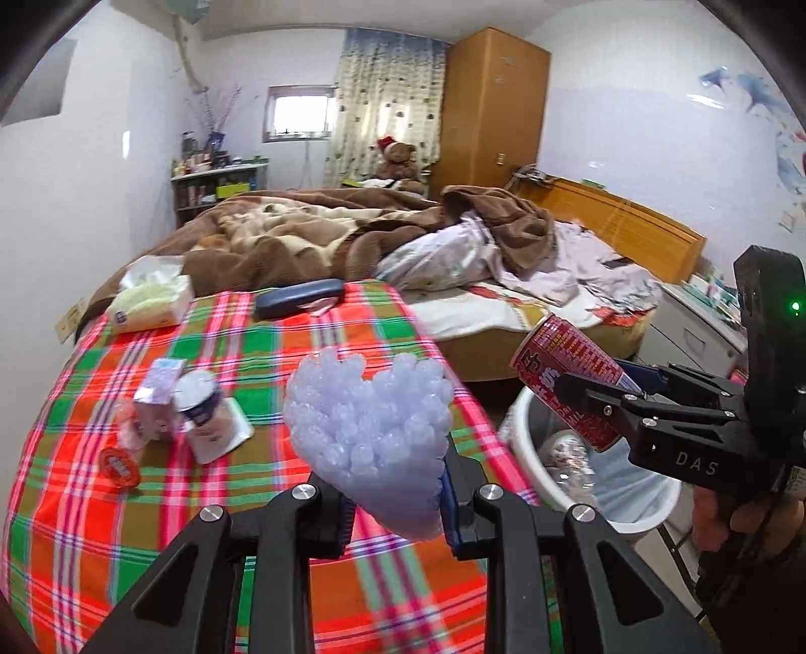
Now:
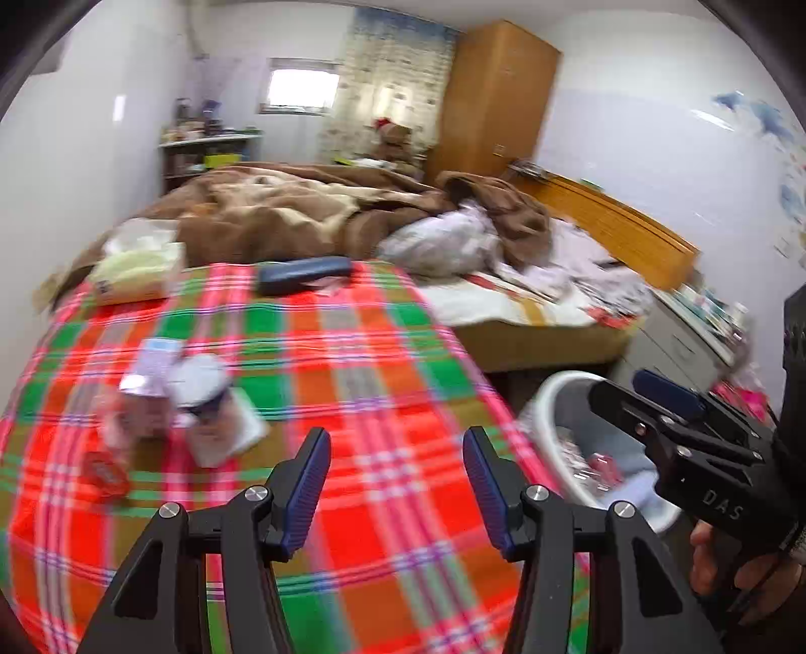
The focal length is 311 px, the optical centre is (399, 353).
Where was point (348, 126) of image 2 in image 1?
[352, 148]
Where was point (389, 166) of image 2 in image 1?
[394, 184]
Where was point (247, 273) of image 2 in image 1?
[249, 300]
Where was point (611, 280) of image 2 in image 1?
[618, 279]
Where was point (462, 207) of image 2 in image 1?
[462, 219]
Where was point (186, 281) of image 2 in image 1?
[194, 310]
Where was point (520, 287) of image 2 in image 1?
[524, 294]
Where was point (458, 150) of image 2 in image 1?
[461, 163]
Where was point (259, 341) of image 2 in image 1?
[255, 359]
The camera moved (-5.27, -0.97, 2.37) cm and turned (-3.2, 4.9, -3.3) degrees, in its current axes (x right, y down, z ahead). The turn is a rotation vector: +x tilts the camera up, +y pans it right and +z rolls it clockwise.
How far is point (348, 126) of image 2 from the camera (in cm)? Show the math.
In image 1: (352, 148)
Lens distortion: too large to triangulate
Estimated depth ≈ 199.3 cm
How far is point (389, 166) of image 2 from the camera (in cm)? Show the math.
In image 1: (394, 184)
Lens distortion: too large to triangulate
Estimated depth ≈ 210.1 cm
